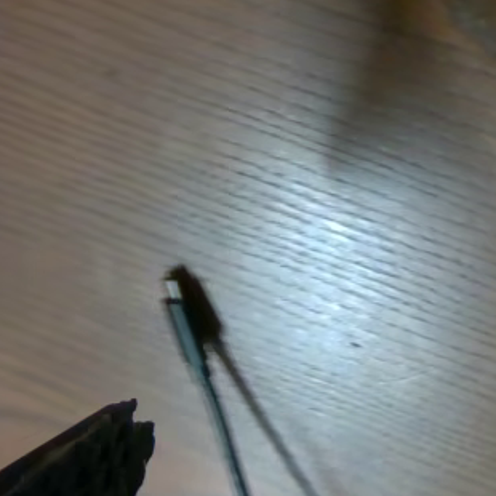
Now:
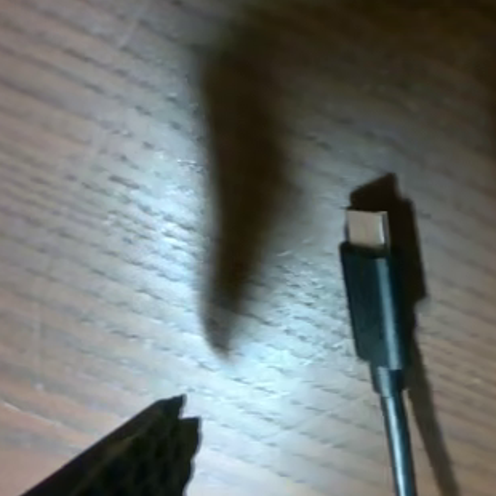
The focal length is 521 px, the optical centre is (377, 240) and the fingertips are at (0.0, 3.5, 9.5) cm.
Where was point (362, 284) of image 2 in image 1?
[173, 321]
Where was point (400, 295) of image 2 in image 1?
[197, 328]
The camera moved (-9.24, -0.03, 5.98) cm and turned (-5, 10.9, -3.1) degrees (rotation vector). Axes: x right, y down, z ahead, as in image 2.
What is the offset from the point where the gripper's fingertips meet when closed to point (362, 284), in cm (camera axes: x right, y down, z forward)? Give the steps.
In image 1: (173, 321)
Lens distortion: small
Without the rotation = (173, 321) rotated by (5, -10.9, 3.1) degrees = (47, 266)
Disparity in x = 47 - 362 = -315 px
Pixels from centre = 47 - 377 = -330 px
Depth = (focal length * move right - pixels from centre * move ahead) / disparity = (521 * (-9.24) - (-330) * 5.98) / (-315) = (-4814.04 - (-1973.4)) / (-315) = -2840.64 / (-315) = 9.0 cm
Right of the camera = (x - centre x) * depth / focal length = (362 - 377) * 9.0 / 521 = -0.3 cm
Down from the camera = (y - centre y) * depth / focal length = (284 - 240) * 9.0 / 521 = 0.8 cm
Offset = (right, down, depth) - fingertips = (-0.3, 0.8, 9.0) - (0.0, 3.5, 9.5) = (-0.3, -2.7, -0.5) cm
Between the fingers? no
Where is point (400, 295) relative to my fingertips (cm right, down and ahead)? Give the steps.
In image 1: (197, 328)
Lens distortion: small
Without the rotation = (197, 328) rotated by (5, -10.9, 3.1) degrees = (76, 274)
Disparity in x = 76 - 400 = -324 px
Pixels from centre = 76 - 377 = -301 px
Depth = (focal length * move right - pixels from centre * move ahead) / disparity = (521 * (-9.24) - (-301) * 5.98) / (-324) = (-4814.04 - (-1799.98)) / (-324) = -3014.06 / (-324) = 9.3 cm
Right of the camera = (x - centre x) * depth / focal length = (400 - 377) * 9.3 / 521 = 0.4 cm
Down from the camera = (y - centre y) * depth / focal length = (295 - 240) * 9.3 / 521 = 1.0 cm
Offset = (right, down, depth) - fingertips = (0.4, 1.0, 9.3) - (0.0, 3.5, 9.5) = (0.4, -2.5, -0.2) cm
Between the fingers? no
